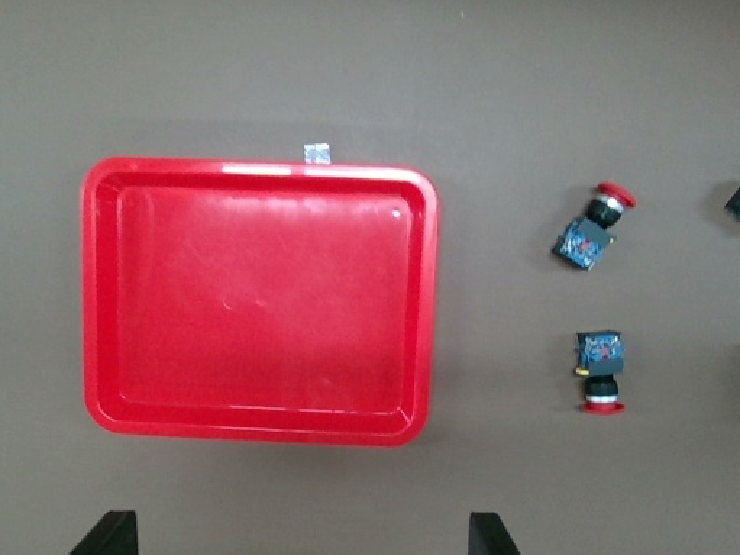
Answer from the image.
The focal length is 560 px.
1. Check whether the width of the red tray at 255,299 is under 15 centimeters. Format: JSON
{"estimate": false}
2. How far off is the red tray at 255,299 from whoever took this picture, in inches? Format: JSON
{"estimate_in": 22.0}
